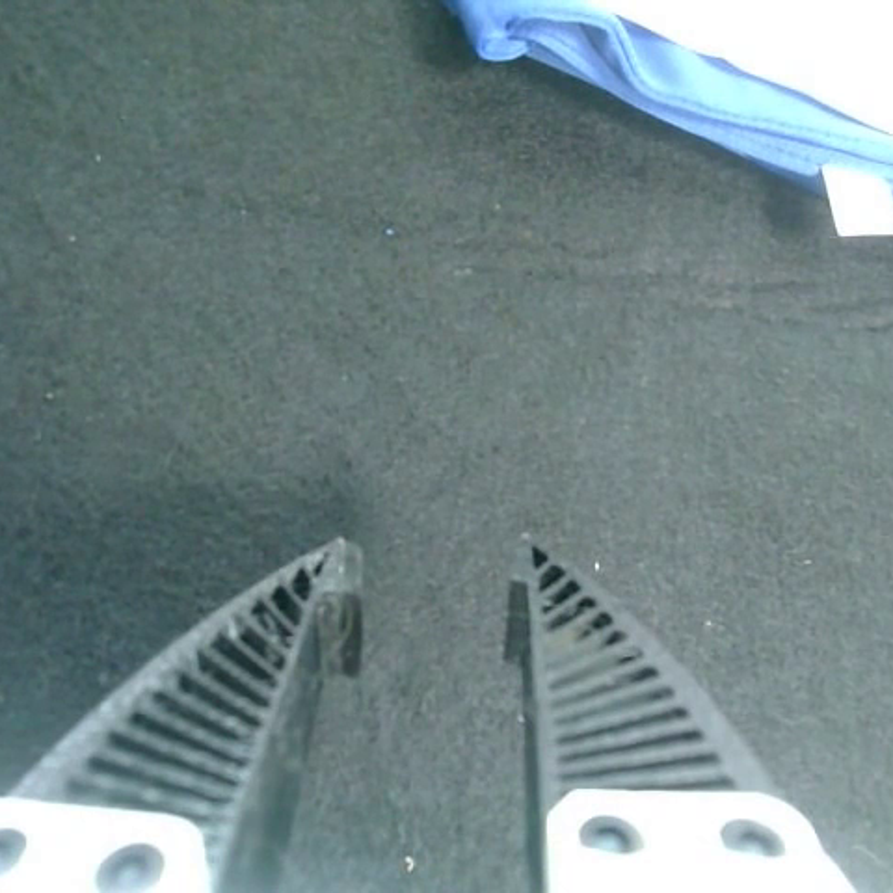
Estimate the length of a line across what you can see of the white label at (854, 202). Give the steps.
Actual size ≈ 1.7 cm
Opposite edges: (829, 209), (892, 192)
Size in the image = sqrt((892 - 829)^2 + (209 - 192)^2) = 65 px
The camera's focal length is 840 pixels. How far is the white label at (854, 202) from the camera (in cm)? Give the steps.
Distance = focal length * actual size / size in the image = 840 * 1.7 / 65 = 22.0 cm
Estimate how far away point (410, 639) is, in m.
0.166
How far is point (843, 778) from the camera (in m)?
0.174
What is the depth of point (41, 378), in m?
0.169
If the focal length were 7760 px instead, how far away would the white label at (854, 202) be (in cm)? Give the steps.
Distance = focal length * actual size / size in the image = 7760 * 1.7 / 65 = 203.0 cm
